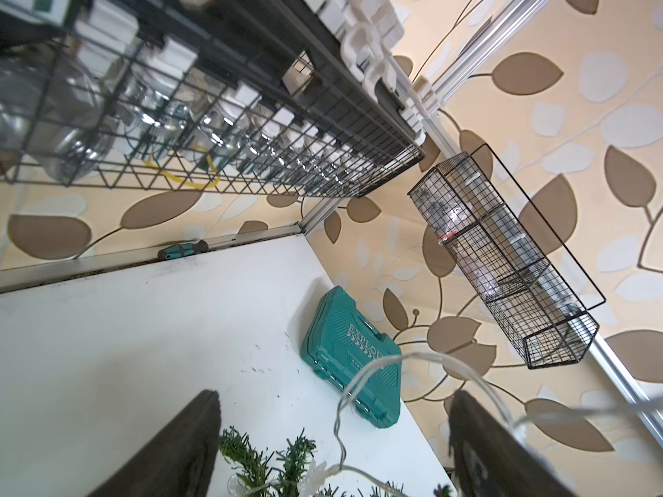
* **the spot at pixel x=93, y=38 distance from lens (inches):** 4
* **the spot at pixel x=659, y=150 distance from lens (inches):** 18
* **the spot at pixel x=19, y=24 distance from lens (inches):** 3
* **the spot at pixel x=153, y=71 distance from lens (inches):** 4
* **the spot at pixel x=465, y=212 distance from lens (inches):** 18
